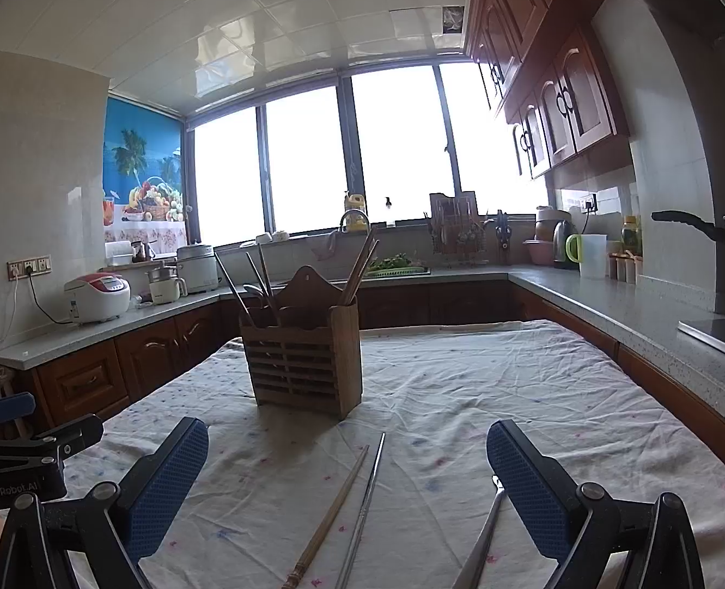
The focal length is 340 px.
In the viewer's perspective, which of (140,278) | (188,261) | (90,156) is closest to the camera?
(90,156)

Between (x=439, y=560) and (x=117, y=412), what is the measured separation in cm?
123.6

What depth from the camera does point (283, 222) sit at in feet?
7.70

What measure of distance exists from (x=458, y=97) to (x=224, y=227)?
78.03 inches

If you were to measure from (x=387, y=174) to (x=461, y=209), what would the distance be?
65.5 centimetres

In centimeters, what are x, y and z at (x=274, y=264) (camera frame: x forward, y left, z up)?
(217.0, 58.1, 20.1)

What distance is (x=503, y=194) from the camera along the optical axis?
198.6cm

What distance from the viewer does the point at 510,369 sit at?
47.6 centimetres

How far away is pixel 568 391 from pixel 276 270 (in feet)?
6.56

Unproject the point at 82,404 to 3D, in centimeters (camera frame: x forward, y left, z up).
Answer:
(77.9, 92.9, -34.6)

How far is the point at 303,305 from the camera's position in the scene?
0.46m

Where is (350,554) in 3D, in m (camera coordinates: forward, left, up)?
(0.180, 0.006, -0.178)

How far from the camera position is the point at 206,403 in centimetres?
44.7

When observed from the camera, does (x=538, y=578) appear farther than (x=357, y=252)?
No

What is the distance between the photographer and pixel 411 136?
207.3cm

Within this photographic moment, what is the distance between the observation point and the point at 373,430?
35.5 cm

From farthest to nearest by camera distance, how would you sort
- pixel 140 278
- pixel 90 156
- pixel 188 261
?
pixel 188 261 → pixel 140 278 → pixel 90 156

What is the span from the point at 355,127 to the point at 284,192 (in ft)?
2.27

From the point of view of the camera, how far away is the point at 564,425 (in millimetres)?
300

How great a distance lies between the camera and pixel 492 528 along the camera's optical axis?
0.19m

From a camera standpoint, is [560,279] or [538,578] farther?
[560,279]

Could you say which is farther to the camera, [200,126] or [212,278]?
[200,126]

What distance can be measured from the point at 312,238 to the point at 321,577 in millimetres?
2003
